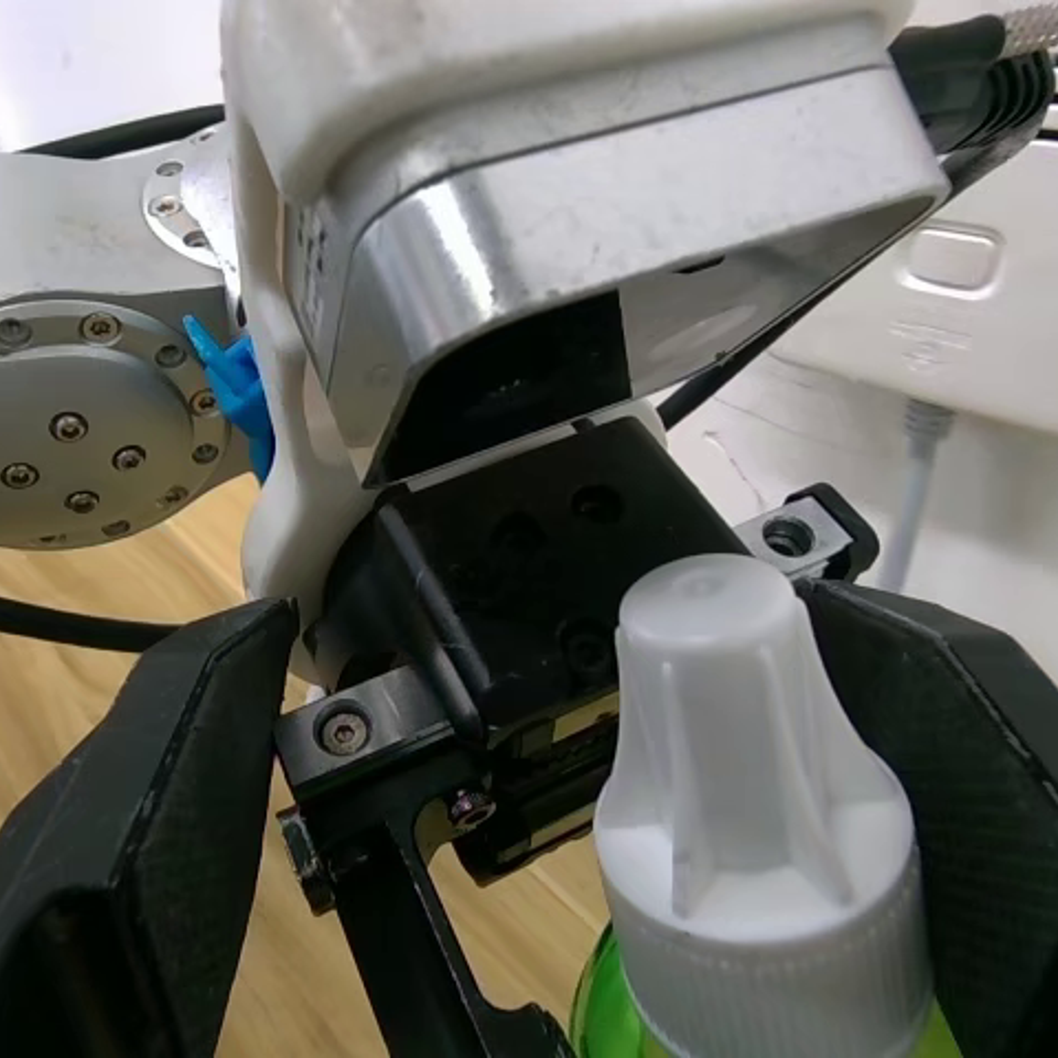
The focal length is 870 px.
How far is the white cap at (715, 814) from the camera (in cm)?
7.4
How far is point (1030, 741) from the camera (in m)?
0.065
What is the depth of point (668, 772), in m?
0.071
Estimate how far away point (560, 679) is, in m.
0.096
